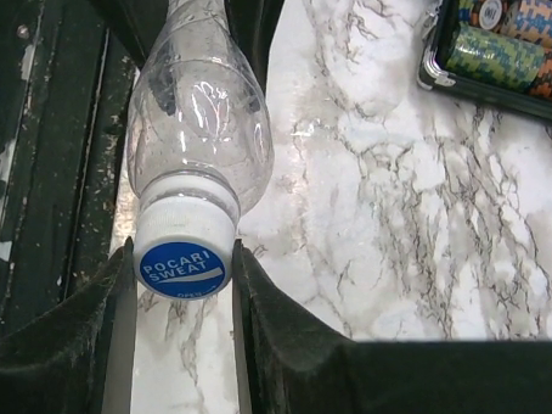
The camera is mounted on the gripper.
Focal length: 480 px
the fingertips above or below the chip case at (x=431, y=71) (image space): Below
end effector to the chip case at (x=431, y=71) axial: 0.245 m
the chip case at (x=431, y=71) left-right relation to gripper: Right
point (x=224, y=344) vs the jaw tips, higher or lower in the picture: Lower
